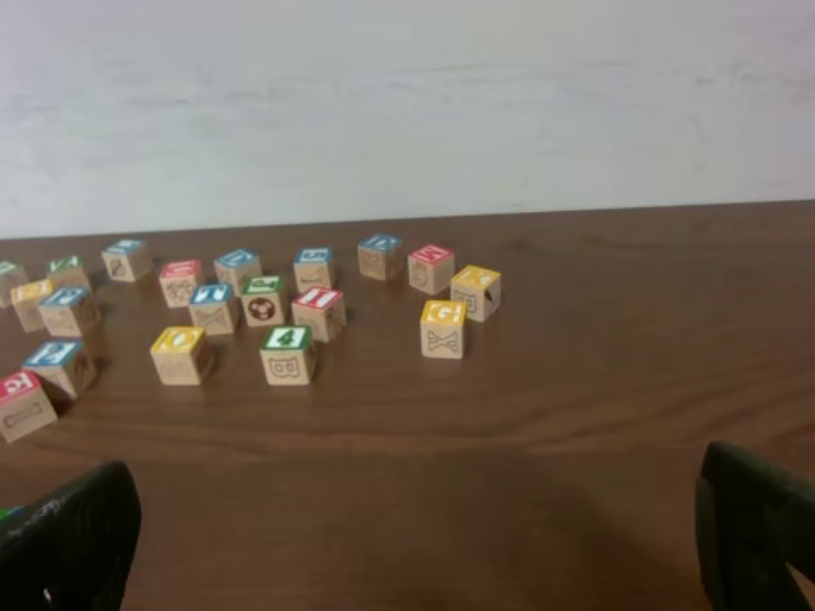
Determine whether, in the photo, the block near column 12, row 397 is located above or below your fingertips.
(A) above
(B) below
(A) above
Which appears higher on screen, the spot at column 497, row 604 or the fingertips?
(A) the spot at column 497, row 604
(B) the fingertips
(B) the fingertips
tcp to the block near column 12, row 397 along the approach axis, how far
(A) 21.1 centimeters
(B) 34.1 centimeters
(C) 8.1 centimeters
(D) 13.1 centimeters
(A) 21.1 centimeters
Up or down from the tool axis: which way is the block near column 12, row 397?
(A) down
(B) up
(A) down
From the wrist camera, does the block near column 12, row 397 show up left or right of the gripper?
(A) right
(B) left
(B) left
